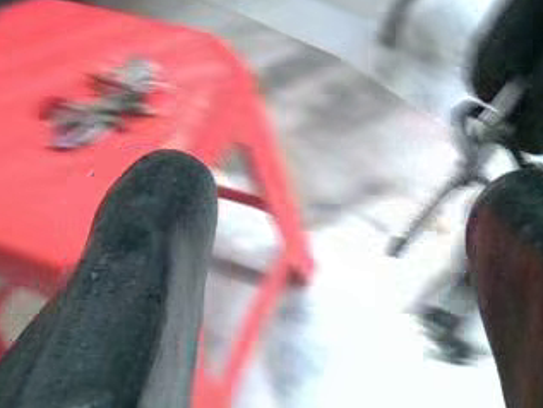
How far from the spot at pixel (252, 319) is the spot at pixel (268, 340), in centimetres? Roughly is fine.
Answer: Around 12cm
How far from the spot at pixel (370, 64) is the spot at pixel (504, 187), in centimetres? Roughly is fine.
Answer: Around 113cm
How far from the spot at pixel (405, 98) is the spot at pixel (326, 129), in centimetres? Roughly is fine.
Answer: Around 14cm
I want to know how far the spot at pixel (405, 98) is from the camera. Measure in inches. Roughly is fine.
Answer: Around 45in
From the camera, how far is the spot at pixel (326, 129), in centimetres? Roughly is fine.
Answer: Around 112cm
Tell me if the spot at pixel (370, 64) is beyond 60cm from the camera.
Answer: Yes
